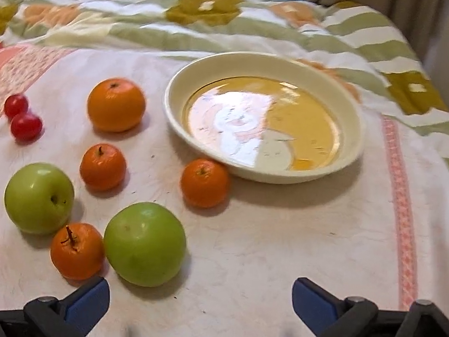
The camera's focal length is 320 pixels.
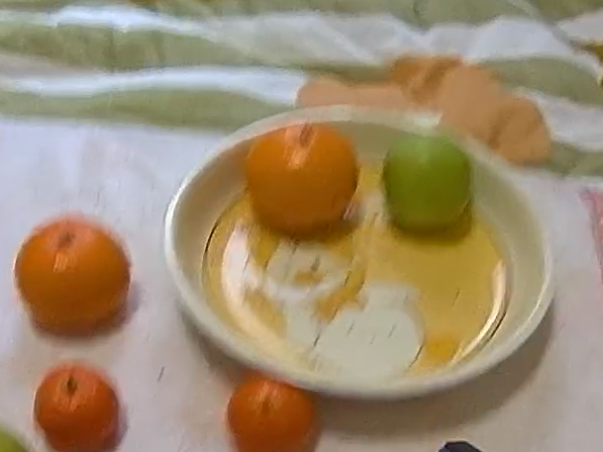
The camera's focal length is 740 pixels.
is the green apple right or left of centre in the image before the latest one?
left
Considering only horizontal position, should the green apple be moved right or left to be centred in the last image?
left
